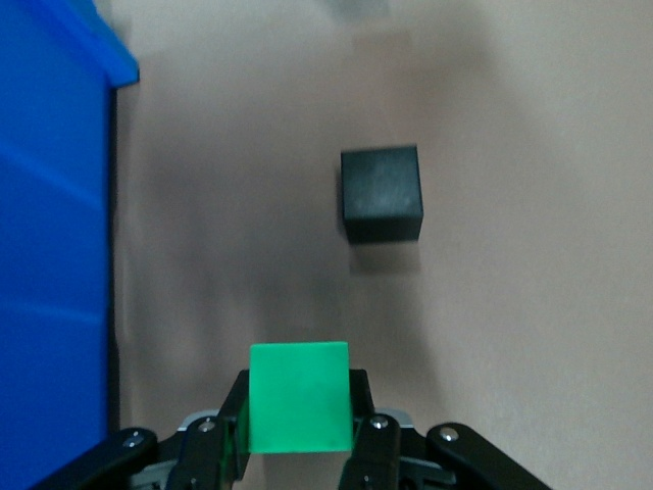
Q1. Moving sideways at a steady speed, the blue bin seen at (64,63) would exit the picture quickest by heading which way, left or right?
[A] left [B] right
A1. A

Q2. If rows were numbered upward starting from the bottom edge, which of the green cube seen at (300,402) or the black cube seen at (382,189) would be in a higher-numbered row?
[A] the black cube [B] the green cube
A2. A

